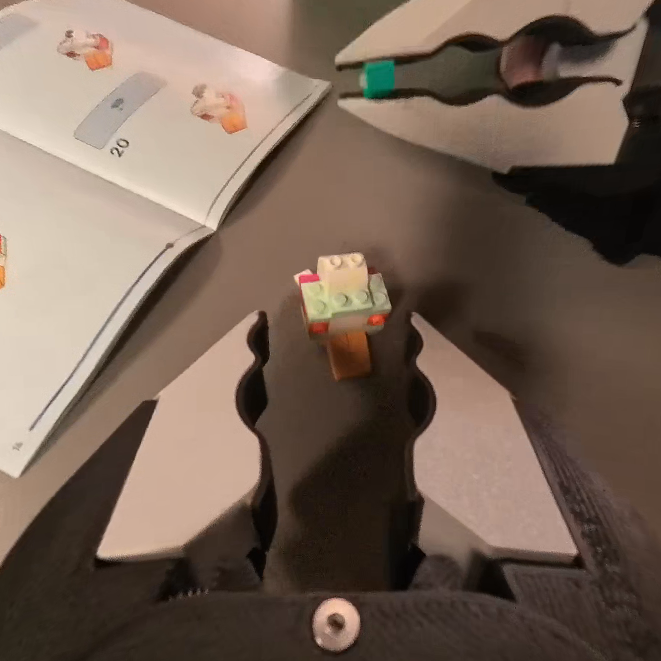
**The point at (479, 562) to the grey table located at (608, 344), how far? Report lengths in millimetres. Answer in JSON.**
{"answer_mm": 162}

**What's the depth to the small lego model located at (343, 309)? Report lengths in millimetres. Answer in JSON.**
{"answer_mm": 144}

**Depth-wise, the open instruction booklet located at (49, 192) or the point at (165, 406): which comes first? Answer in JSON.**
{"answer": "point at (165, 406)"}

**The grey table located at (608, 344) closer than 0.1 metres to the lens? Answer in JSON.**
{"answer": false}

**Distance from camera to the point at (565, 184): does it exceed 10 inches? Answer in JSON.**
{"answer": false}

